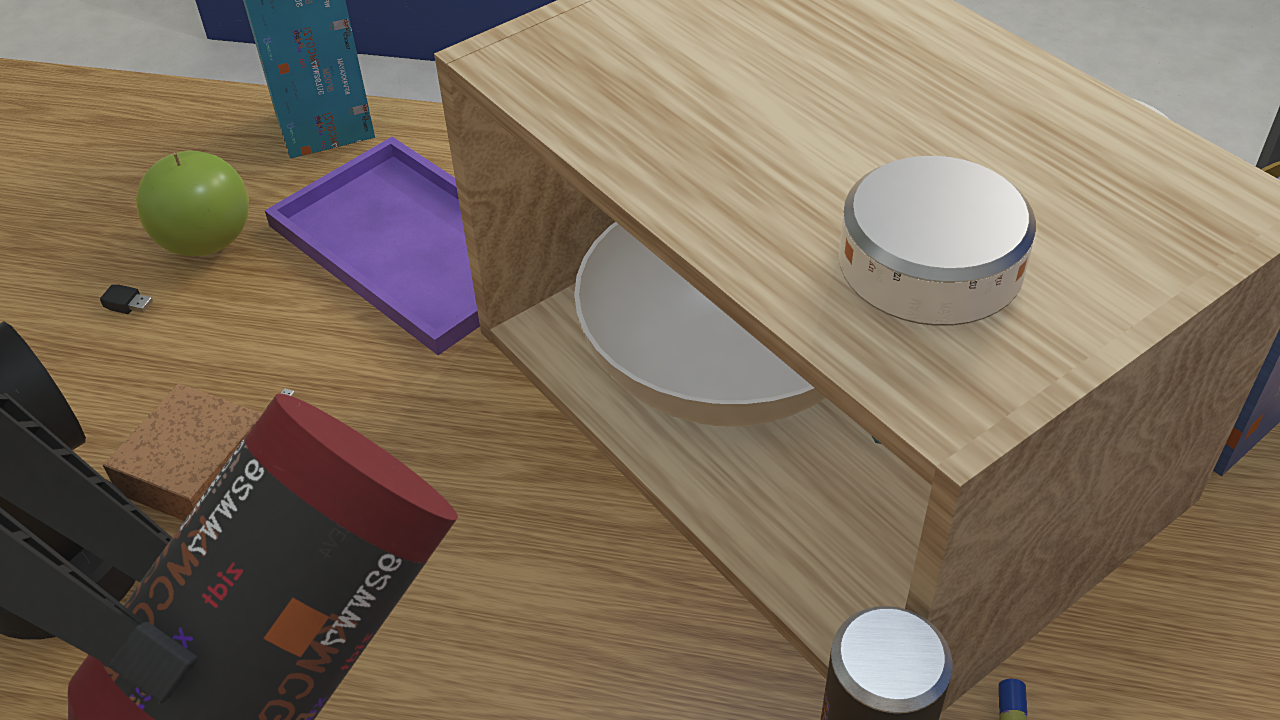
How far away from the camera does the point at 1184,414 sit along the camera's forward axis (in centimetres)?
66.2

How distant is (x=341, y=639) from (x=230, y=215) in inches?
25.17

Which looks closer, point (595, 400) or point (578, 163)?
point (578, 163)

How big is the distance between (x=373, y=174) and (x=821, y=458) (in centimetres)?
44.0

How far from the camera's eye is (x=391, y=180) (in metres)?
1.017

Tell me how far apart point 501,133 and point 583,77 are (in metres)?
0.089

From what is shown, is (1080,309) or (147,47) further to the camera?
(147,47)

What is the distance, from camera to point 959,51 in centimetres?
72.7

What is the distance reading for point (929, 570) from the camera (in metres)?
0.570

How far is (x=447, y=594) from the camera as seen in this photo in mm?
759

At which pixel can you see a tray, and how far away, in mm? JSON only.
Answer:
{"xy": [390, 239], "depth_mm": 970}

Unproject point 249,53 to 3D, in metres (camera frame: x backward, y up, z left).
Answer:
(-2.434, 0.572, 0.729)

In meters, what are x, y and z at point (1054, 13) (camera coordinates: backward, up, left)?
(-2.448, 0.651, -0.779)

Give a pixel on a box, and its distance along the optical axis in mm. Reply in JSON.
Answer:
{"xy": [179, 450], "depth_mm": 799}

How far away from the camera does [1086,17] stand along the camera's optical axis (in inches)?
95.89

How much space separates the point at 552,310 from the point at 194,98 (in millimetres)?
423

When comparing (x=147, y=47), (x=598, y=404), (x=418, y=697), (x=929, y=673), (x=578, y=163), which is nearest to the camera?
(x=929, y=673)

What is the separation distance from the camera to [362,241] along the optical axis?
0.969 m

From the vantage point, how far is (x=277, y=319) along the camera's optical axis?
919mm
